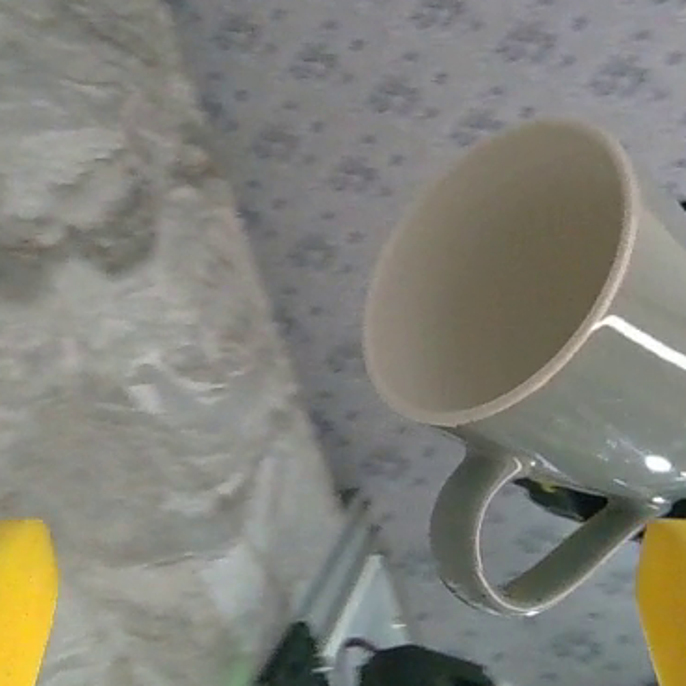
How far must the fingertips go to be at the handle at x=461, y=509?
Approximately 7.4 cm.
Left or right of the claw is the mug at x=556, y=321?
Right.
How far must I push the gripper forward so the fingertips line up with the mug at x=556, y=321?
Approximately 12.1 cm.
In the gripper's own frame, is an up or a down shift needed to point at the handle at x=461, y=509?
Down.
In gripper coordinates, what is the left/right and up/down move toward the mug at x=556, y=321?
Right by 6.2 cm, down by 3.0 cm.
